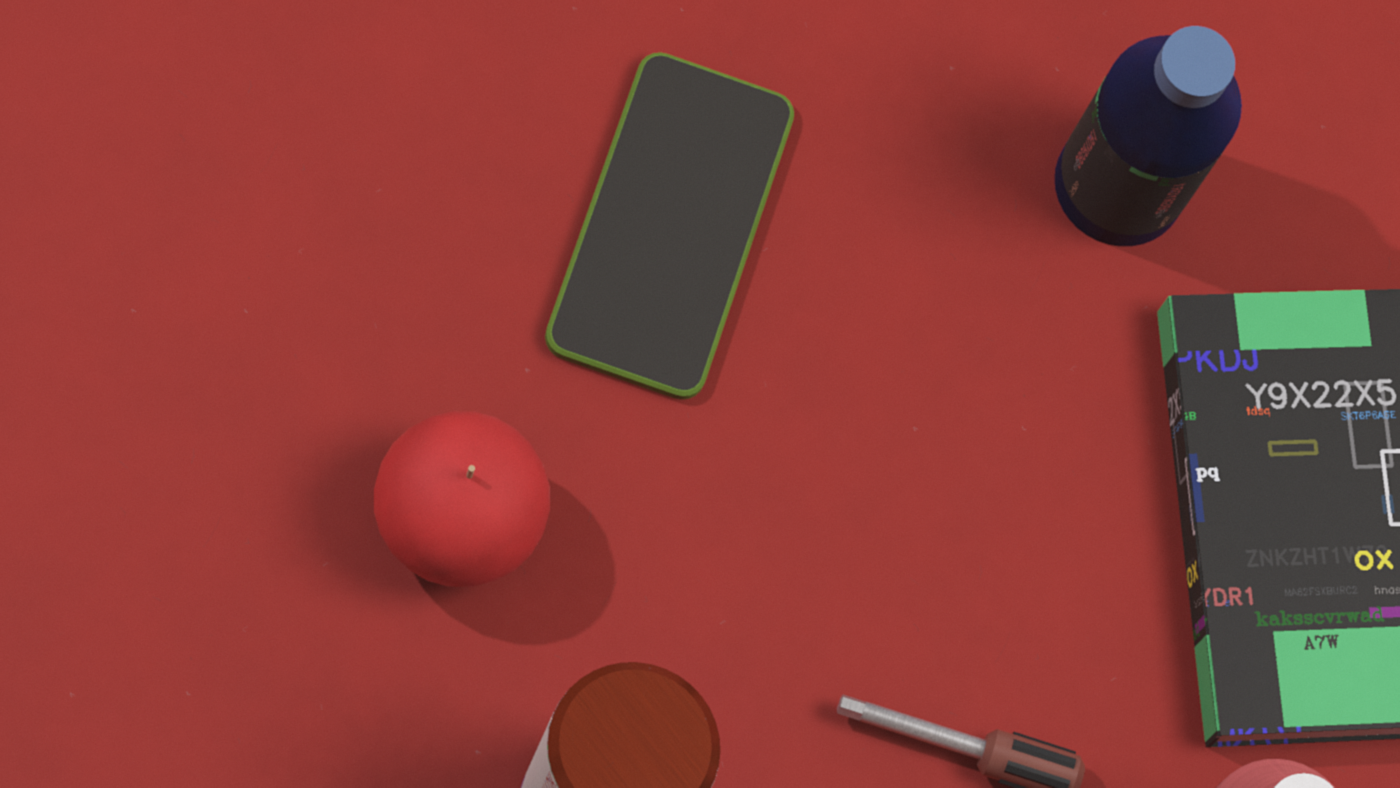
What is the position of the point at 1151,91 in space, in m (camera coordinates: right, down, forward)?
(0.181, -0.122, 1.862)

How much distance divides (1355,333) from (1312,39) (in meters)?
0.14

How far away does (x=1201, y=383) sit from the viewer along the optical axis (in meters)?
1.93

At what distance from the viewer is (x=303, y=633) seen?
1.87 metres

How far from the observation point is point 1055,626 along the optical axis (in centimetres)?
191.4

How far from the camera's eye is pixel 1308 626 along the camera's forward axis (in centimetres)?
190.7

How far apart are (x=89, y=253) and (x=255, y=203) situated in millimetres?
72

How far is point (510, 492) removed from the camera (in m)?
1.83

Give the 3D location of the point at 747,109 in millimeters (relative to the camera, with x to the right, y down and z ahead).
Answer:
(20, -120, 1957)

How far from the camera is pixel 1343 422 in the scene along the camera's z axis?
1.94 metres

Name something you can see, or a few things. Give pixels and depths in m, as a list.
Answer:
- screwdriver (991, 752): 1.873 m

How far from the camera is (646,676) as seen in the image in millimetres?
1757

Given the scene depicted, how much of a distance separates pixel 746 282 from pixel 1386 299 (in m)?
0.27

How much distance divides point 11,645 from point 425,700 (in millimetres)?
167

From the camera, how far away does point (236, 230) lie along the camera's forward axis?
1.92 m
